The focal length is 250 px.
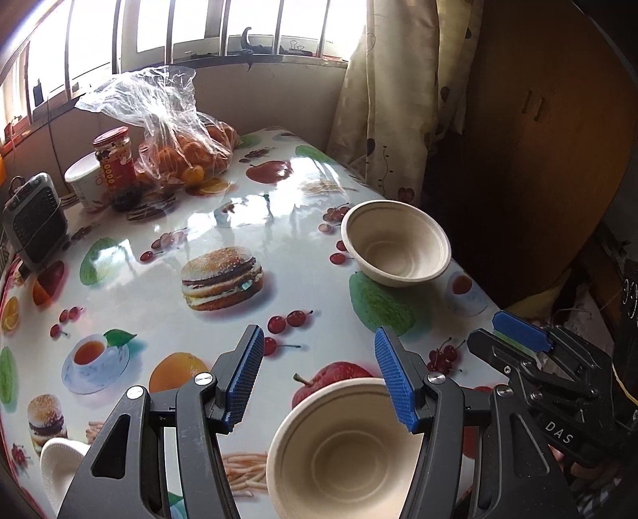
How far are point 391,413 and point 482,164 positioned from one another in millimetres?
918

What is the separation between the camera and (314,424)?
14.4 cm

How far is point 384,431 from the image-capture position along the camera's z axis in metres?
0.173

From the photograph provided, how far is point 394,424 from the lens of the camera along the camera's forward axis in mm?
174

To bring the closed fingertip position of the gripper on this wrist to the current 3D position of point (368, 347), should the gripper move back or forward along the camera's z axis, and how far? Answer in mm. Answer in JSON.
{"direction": "forward", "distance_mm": 97}

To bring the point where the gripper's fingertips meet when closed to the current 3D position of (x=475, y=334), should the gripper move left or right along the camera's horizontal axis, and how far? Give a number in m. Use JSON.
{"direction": "right", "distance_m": 0.107}

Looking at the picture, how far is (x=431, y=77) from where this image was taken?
38.1 cm

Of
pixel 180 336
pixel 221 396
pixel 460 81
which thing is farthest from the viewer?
pixel 460 81

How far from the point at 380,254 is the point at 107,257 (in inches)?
14.65

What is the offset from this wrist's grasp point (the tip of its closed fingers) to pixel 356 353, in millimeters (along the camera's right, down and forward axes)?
(37, 47, 92)

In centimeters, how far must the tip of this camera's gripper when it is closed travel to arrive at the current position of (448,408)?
8.3

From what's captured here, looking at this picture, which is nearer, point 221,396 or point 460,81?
point 221,396

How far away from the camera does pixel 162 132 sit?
0.308 meters

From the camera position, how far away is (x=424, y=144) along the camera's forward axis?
478 millimetres

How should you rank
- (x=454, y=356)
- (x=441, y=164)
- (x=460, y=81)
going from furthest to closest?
(x=441, y=164), (x=460, y=81), (x=454, y=356)

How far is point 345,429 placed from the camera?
16.4 cm

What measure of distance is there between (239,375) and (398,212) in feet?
0.928

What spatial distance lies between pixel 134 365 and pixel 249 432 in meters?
0.128

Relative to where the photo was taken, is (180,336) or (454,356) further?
(454,356)

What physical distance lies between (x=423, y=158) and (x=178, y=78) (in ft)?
1.822

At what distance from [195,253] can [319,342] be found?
0.593 feet

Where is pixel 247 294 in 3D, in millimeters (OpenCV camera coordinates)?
(-74, 28, 248)

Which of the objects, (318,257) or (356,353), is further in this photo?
(318,257)

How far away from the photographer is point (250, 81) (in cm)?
47.3

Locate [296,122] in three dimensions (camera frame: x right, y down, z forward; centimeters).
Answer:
(-6.3, -42.5, 62.8)

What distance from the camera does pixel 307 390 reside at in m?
0.193

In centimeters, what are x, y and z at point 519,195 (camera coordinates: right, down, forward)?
(70.7, -25.5, 61.4)
